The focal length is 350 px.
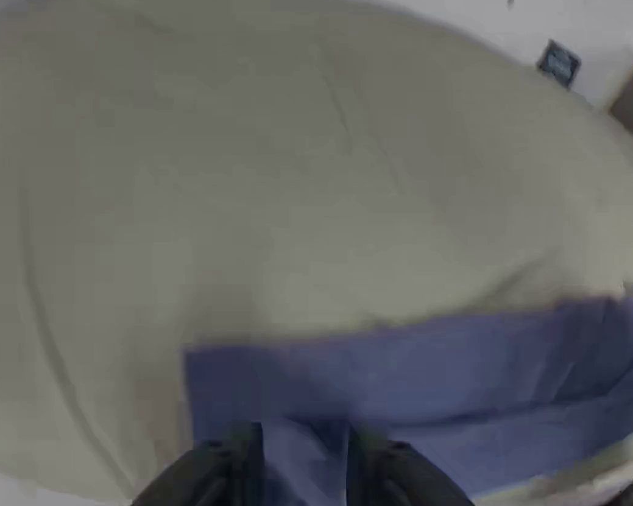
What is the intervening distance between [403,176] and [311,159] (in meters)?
0.089

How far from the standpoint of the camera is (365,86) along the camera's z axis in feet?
1.331

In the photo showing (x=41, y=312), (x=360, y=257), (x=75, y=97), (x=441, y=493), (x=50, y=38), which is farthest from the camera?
(x=50, y=38)

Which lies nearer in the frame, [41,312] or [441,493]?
[441,493]

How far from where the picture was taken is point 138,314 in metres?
0.191

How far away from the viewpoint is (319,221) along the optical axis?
26.2 centimetres

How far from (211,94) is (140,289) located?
0.222m

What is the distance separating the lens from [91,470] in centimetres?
13.6

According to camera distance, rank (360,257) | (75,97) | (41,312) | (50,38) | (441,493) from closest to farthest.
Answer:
(441,493) < (41,312) < (360,257) < (75,97) < (50,38)

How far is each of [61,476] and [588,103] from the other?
59.14 inches

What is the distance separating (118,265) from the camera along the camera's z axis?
0.205 m

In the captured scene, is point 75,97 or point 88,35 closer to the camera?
point 75,97

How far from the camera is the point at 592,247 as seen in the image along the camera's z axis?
1.190 ft

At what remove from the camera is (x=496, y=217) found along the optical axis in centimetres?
32.6

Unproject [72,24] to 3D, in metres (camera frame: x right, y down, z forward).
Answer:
(-0.381, -0.377, 0.384)

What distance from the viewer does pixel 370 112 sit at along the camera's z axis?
1.209ft

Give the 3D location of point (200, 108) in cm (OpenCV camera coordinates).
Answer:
(-11.1, -14.2, 30.6)

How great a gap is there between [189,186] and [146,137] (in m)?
0.076

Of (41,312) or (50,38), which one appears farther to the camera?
(50,38)

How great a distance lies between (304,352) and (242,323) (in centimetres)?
4.2

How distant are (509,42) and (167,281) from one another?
51.70 inches

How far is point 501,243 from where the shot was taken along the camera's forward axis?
11.96 inches

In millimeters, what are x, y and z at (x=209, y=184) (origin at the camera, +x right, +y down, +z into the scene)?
(-83, -54, 257)
